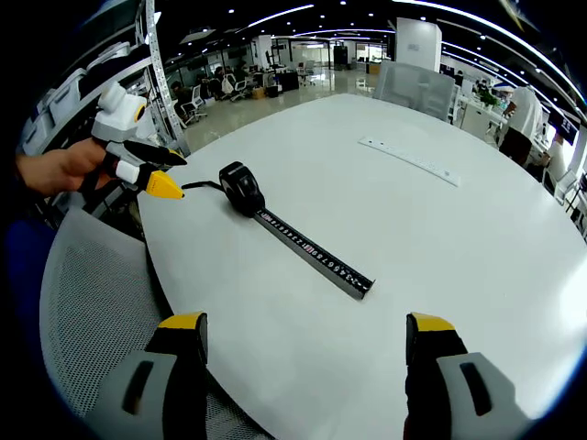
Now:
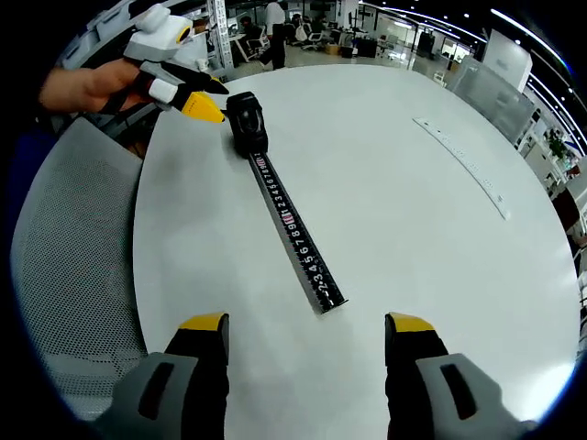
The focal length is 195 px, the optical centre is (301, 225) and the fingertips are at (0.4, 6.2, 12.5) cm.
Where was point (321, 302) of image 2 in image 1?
[359, 290]
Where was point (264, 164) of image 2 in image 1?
[269, 217]
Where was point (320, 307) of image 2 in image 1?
[360, 294]
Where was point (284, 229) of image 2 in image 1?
[311, 256]
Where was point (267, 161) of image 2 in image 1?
[271, 214]
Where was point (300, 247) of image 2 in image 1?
[327, 263]
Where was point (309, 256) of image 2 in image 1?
[336, 266]
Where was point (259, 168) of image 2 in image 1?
[267, 221]
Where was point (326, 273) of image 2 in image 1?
[352, 272]
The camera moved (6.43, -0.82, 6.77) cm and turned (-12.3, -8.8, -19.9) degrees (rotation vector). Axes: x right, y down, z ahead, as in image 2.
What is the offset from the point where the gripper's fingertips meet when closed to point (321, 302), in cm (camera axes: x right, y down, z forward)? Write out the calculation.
Same point in image 1: (359, 290)
Lens distortion: small
Corrected for the turn = (359, 290) rotated by (12.3, 8.8, 19.9) degrees = (370, 269)
Parallax in x = 370 - 321 = 49 px
Pixels from centre = 370 - 301 = 69 px
Depth = (focal length · move right - pixels from centre · move ahead) / parallax = (195 · 6.43 - 69 · 6.77) / 49 = (1253.85 - 467.13) / 49 = 786.72 / 49 = 16.1 cm
Right of the camera ≈ 1.8 cm
Down from the camera ≈ 6.7 cm
From the fingertips = (right, down, depth) - fingertips = (1.8, 6.7, 16.1) - (0.4, 6.2, 12.5) = (1.4, 0.5, 3.6) cm
Between the fingers? no
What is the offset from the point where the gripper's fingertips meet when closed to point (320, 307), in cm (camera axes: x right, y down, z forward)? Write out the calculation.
Same point in image 1: (360, 294)
Lens distortion: small
Corrected for the turn = (360, 294) rotated by (12.3, 8.8, 19.9) degrees = (369, 273)
Parallax in x = 369 - 320 = 49 px
Pixels from centre = 369 - 301 = 68 px
Depth = (focal length · move right - pixels from centre · move ahead) / parallax = (195 · 6.43 - 68 · 6.77) / 49 = (1253.85 - 460.36) / 49 = 793.49 / 49 = 16.2 cm
Right of the camera ≈ 1.7 cm
Down from the camera ≈ 7.3 cm
From the fingertips = (right, down, depth) - fingertips = (1.7, 7.3, 16.2) - (0.4, 6.2, 12.5) = (1.3, 1.1, 3.7) cm
Between the fingers? no
